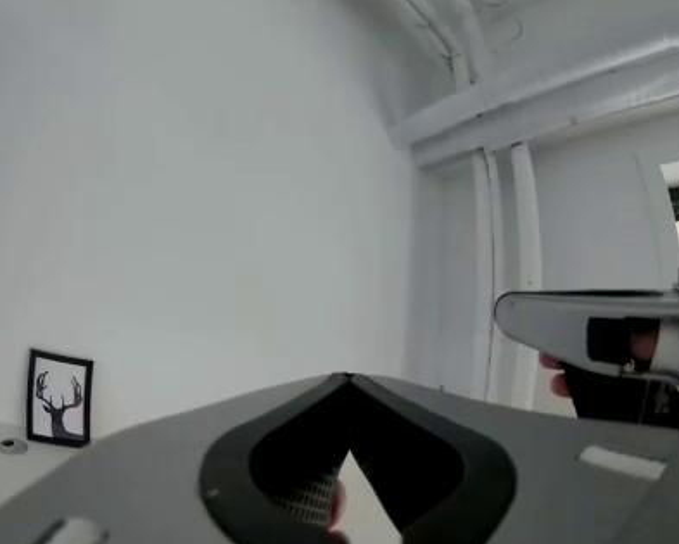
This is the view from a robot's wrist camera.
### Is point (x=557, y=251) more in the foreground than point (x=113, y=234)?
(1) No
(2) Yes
1

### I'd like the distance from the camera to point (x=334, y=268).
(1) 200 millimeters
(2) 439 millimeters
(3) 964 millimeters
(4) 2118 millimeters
3

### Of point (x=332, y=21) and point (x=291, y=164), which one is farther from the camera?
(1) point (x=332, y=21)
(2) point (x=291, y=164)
1

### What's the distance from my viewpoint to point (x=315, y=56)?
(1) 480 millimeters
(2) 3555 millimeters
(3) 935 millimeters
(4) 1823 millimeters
3

